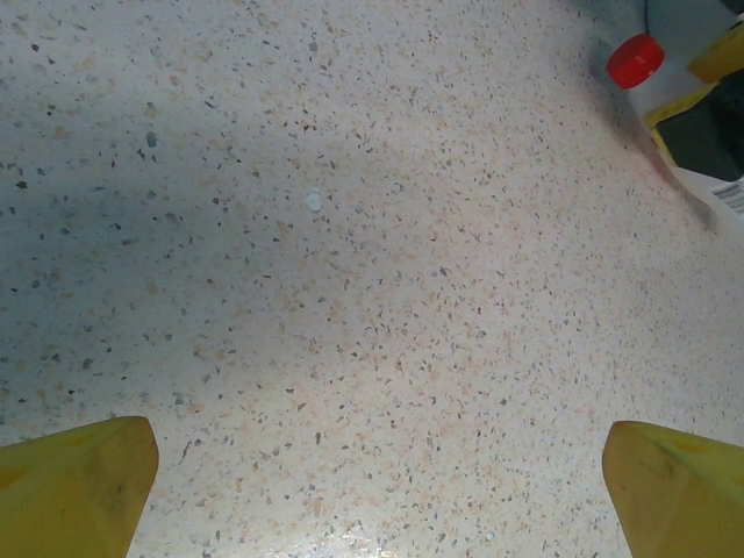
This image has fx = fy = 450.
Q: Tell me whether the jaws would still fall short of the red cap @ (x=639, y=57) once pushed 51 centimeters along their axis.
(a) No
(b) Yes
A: a
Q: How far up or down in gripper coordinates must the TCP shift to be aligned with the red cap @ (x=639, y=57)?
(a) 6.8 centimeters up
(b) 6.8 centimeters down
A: a
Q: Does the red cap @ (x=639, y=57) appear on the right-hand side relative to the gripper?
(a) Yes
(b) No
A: a
